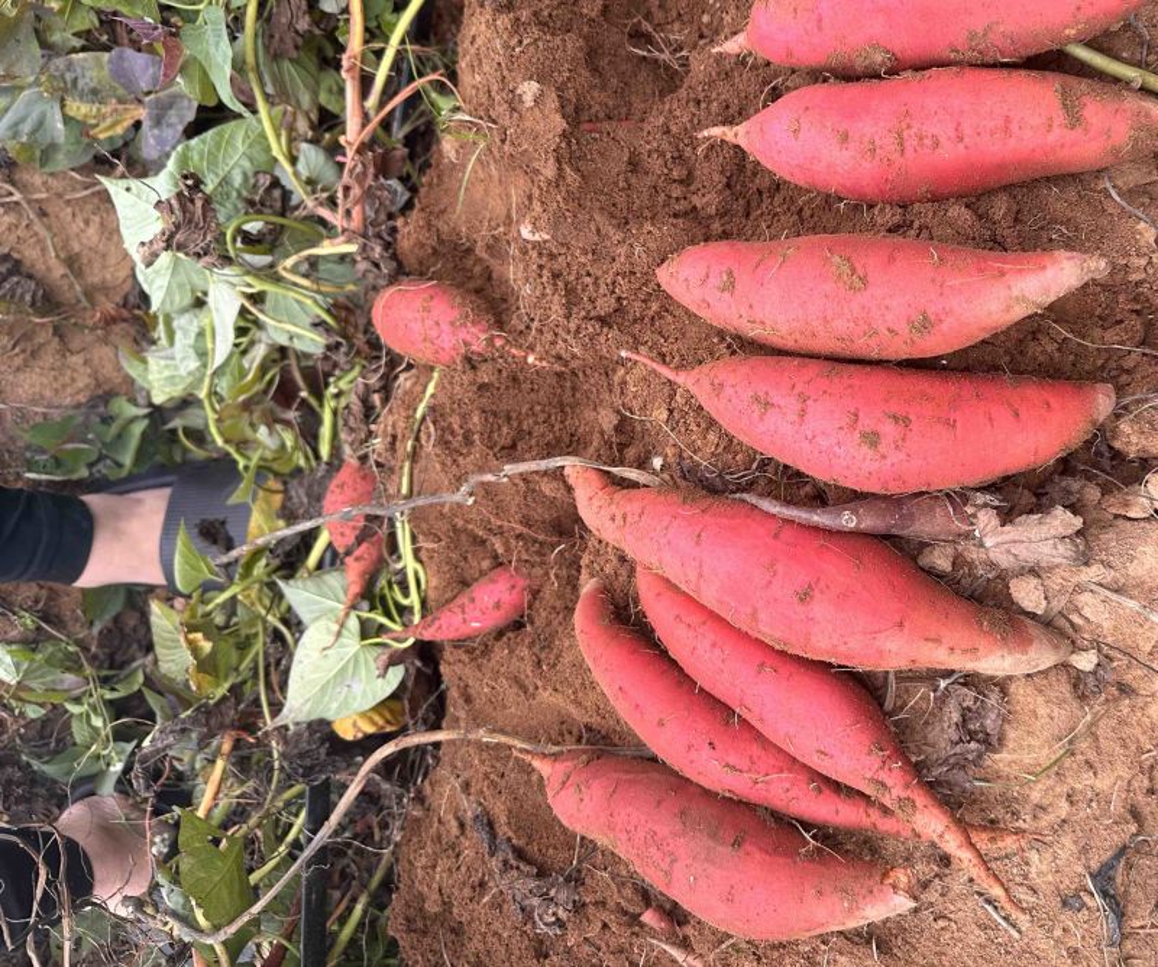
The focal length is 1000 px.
Query: is the elongated sweet potato at pixel column 811, row 585 thinner than 38 millimetres across
Yes or no?
Result: No
Query: The elongated sweet potato at pixel column 811, row 585 or the vine stem at pixel column 361, row 785: which one is nearer the camera?
Result: elongated sweet potato
Query: Depth estimate for the purple tinged leaf at pixel column 165, row 122, please. [mm] No need to be exact.
Result: 546
Query: How far would I have to move to get from the vine stem at pixel column 361, row 785 to the purple tinged leaf at pixel column 165, row 122 in a straight line in mm? No need to be exact.
Result: 371
Query: Depth of the green stem at pixel column 406, row 491 from the viewer in mm? No need to be exact.
Result: 519
